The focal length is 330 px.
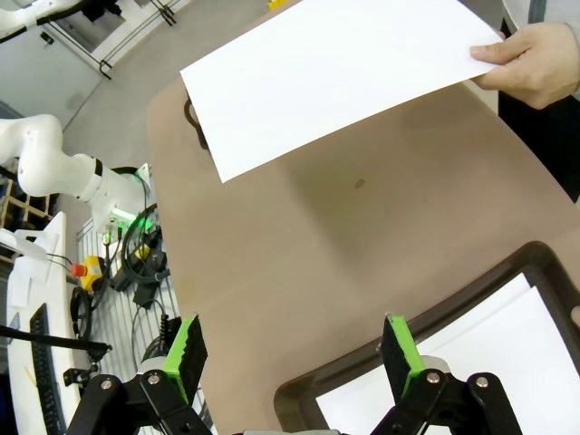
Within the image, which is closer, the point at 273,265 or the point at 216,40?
the point at 273,265

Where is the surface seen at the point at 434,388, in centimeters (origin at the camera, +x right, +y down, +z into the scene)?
(4.3, 4.8, 8.3)

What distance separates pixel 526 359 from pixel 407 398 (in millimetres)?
324

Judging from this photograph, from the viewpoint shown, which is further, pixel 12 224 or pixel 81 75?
pixel 81 75

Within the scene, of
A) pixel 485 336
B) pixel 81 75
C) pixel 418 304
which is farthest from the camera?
pixel 81 75

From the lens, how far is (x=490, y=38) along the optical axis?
0.807 ft

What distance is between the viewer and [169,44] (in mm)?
3019

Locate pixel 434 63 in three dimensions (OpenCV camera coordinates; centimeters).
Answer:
(13.1, -15.1, 25.6)

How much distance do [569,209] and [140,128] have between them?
2899 mm

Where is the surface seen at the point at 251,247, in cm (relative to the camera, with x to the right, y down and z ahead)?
(-6.3, 3.2, 50.0)

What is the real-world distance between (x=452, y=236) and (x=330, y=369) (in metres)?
0.22

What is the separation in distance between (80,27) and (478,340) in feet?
15.83

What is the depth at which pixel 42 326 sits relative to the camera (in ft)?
2.71

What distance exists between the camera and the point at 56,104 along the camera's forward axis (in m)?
3.37

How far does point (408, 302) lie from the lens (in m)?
0.38

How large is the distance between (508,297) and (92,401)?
39.6 centimetres

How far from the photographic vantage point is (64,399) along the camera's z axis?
674mm

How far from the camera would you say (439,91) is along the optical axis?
1.492 ft

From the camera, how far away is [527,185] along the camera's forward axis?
0.35 metres

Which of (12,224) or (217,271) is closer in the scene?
(217,271)

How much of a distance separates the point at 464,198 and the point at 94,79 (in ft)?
15.57

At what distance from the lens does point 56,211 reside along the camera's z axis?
2710mm

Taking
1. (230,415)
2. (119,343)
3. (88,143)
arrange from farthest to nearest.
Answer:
(88,143) > (119,343) > (230,415)
